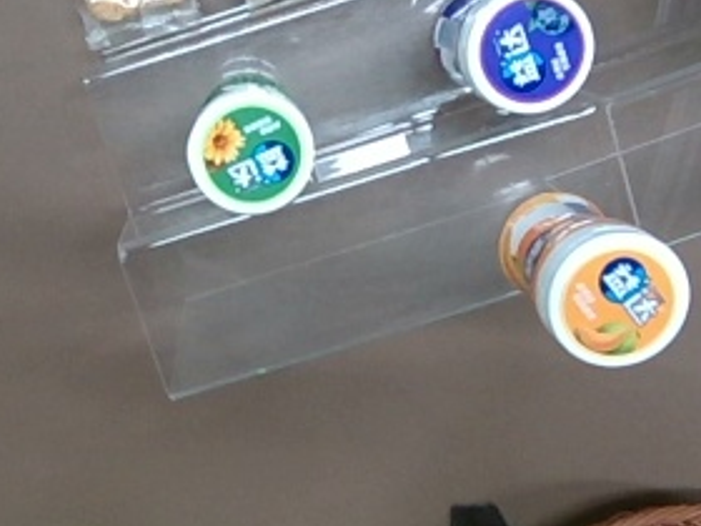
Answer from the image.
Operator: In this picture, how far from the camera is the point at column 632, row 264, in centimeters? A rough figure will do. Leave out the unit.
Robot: 38
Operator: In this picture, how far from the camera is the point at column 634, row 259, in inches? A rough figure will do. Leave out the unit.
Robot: 15
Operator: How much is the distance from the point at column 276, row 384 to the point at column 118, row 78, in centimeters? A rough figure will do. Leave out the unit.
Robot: 22
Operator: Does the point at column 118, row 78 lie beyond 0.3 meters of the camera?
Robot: yes
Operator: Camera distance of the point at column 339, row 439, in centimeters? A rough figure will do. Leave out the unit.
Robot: 65
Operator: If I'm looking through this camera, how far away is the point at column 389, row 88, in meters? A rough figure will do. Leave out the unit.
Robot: 0.58
